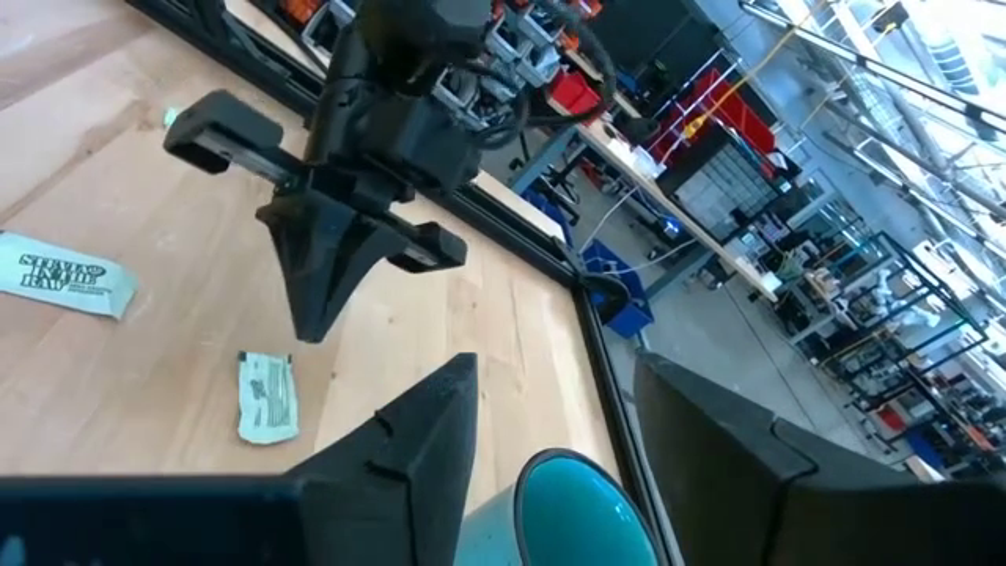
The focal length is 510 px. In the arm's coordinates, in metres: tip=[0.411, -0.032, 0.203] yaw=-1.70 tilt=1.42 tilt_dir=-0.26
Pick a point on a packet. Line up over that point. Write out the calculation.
Packet: pixel (269, 392)
Spot straight below the gripper: below the image
Offset right in the image ≈ -0.029 m
Offset up in the image ≈ 0.138 m
Image right, in the arm's axes = (cos(yaw), sin(yaw)) = (cos(-1.70), sin(-1.70)) = (-0.129, -0.992)
Image up, in the arm's axes = (-sin(yaw), cos(yaw)) = (0.992, -0.129)
Move = offset right × image right + offset up × image up = -0.029 × (-0.129, -0.992) + 0.138 × (0.992, -0.129) = (0.141, 0.011) m
Target = tip + move = (0.411, -0.032) + (0.141, 0.011) = (0.552, -0.021) m
Distance to move = √(0.141² + 0.011²) = 0.141 m
Lined up before moving (within 0.02 m)? 0.141 ≥ 0.02, so no
